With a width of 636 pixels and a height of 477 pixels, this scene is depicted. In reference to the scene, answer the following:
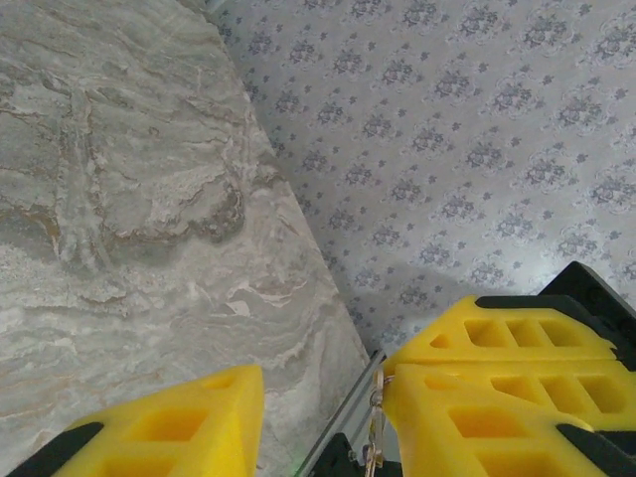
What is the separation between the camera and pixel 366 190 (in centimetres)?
67.5

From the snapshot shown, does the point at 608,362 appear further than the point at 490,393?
Yes

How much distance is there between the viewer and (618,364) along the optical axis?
0.343 ft

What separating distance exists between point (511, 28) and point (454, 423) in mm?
612

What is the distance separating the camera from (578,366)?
10.2 cm

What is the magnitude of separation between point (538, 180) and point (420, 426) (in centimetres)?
58.1

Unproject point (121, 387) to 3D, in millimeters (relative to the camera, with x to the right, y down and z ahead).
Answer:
(-172, 127, 331)

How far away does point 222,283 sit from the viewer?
1.525 feet

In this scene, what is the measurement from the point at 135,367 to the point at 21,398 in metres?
0.087

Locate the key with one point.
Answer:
(375, 428)

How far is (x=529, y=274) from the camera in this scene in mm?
592

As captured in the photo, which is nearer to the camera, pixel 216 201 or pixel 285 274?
pixel 216 201

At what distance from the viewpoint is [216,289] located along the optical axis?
17.90 inches

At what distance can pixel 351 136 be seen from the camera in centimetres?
66.4

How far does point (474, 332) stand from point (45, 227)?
35.3 cm

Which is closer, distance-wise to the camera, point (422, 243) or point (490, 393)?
point (490, 393)

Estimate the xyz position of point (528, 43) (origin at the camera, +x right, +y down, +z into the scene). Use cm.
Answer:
(27.9, -26.6, 52.4)

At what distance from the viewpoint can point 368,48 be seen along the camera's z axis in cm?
61.8
